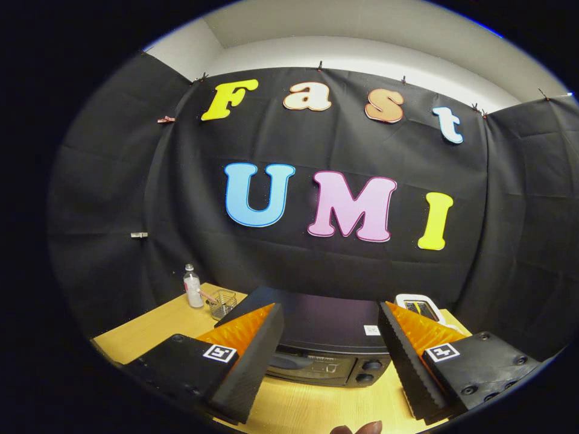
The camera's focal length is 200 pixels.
The surface at 385,106 nearer to the lens than the black toaster oven at 324,343? no
Is the surface at 216,196 more than 0.4 meters from where the picture was taken? yes
How far away does the surface at 309,126 sit from the point where this was shot? around 0.820 meters
